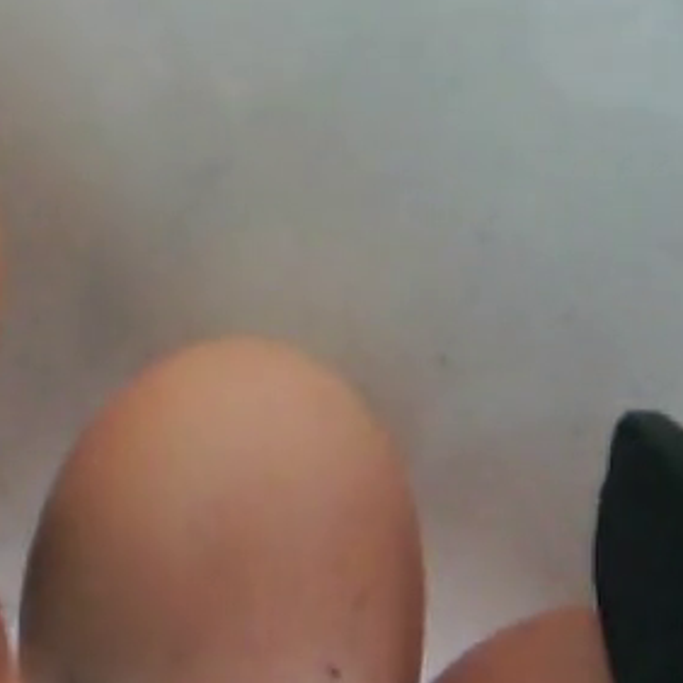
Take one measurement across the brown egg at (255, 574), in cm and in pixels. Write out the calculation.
Real span ≈ 3.9 cm
Edges: (27, 574), (422, 574)
Span in the image = 422 − 27 = 395 px
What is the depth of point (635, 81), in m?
0.138
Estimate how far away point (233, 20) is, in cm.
14.1
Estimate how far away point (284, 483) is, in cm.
11.1
